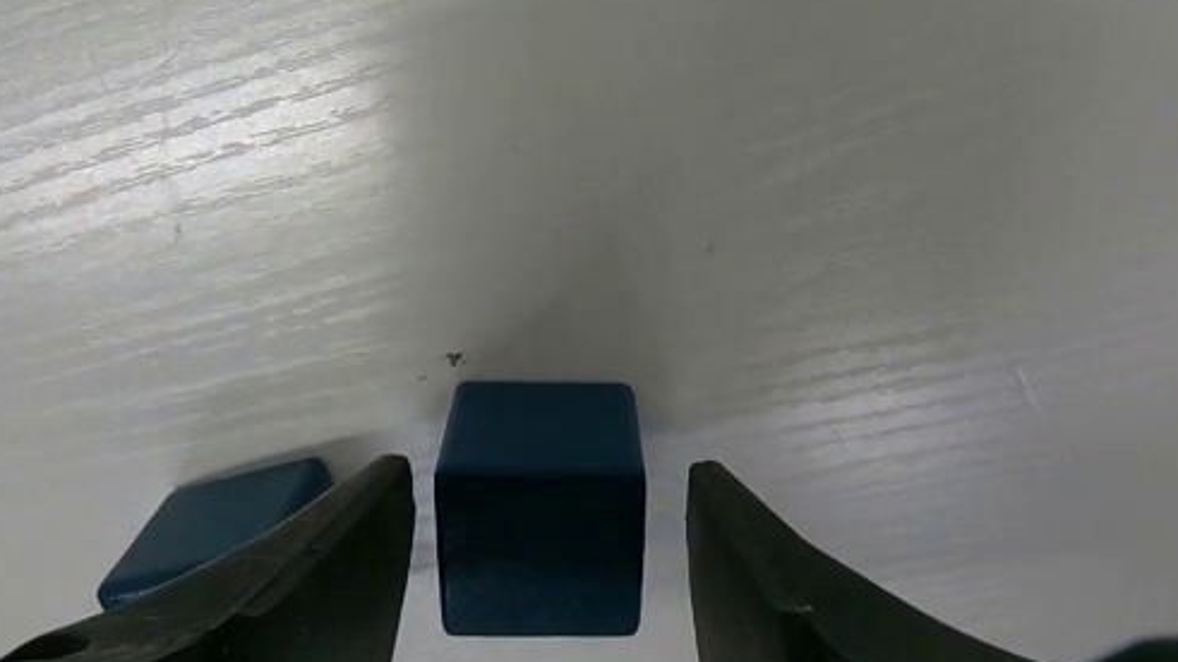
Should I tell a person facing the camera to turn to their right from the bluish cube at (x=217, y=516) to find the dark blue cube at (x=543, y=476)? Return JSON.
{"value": "no"}

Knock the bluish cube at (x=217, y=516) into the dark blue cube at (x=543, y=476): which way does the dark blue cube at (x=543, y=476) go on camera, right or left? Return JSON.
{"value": "right"}

